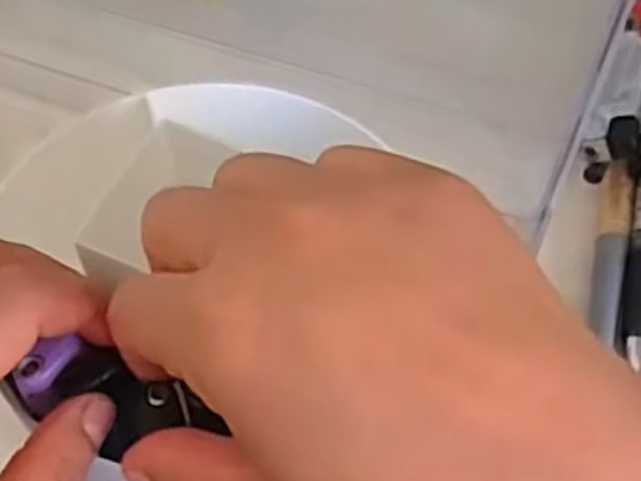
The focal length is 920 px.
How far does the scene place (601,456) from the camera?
0.573ft

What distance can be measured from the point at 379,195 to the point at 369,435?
53 mm

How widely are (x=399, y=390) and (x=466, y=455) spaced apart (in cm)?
1.7

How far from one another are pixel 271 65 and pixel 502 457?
337 mm

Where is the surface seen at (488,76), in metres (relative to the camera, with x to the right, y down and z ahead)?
(0.083, -0.082, 0.482)

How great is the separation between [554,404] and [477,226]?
0.135 feet

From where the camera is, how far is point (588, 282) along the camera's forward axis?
37.8cm

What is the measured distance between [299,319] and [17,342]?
3.06 inches

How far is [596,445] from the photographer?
0.176 m

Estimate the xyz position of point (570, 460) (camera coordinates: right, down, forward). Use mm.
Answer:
(45, 41, 174)

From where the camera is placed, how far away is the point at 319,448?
178 mm

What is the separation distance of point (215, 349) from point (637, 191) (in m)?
0.260

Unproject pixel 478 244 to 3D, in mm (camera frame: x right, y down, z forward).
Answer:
(32, 1, 195)

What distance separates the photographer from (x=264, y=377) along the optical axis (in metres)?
0.181

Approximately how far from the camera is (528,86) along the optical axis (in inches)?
18.75

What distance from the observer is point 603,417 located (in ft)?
0.588

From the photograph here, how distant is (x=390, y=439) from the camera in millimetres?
175

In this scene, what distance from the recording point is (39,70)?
46.0cm
